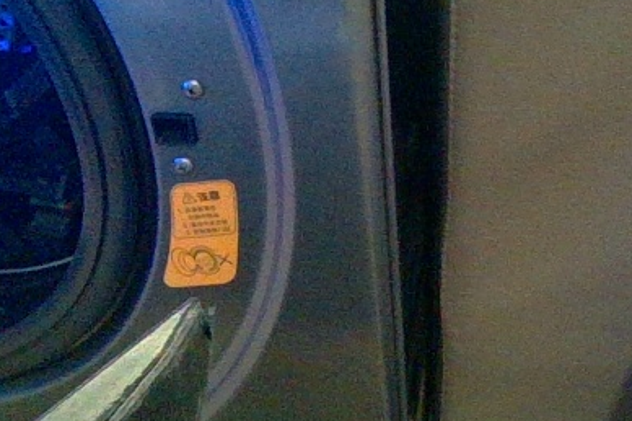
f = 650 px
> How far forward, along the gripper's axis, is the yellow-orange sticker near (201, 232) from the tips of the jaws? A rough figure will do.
0.17 m ahead.
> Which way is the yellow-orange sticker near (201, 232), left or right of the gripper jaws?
Left!
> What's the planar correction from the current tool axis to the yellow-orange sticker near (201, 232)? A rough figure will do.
It's 0.11 m left and 0.11 m down in the gripper's frame.
